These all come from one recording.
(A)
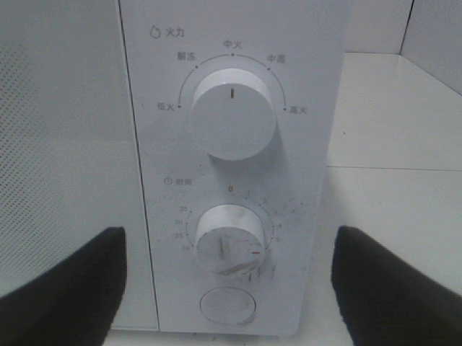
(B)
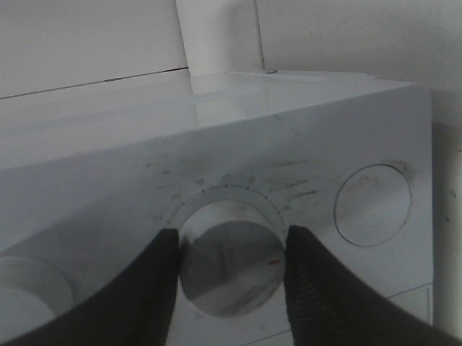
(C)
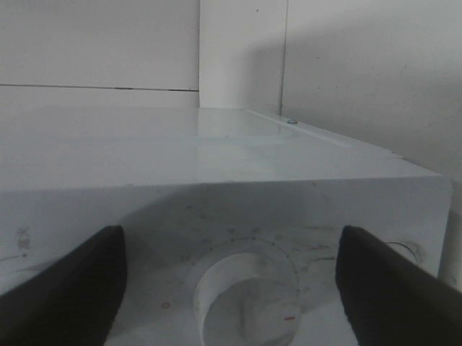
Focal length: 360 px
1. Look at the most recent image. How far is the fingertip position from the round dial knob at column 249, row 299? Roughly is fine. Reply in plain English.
Straight-line range from the fingertips to the round dial knob at column 249, row 299: 2 cm.
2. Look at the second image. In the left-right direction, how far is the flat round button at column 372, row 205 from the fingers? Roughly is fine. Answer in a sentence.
The left-right offset of the flat round button at column 372, row 205 with respect to the end effector is 6 cm right.
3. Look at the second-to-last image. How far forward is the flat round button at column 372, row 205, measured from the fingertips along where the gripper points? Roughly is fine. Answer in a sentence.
The approach depth from the fingertips to the flat round button at column 372, row 205 is about 3 cm.
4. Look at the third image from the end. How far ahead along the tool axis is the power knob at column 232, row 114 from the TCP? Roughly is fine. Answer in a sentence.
Only counting the approach direction, the power knob at column 232, row 114 is forward of the fingertip plane by 4 cm.
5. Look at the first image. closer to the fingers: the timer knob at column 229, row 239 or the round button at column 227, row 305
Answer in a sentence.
Of the timer knob at column 229, row 239 and the round button at column 227, row 305, the fingers are closer to the timer knob.
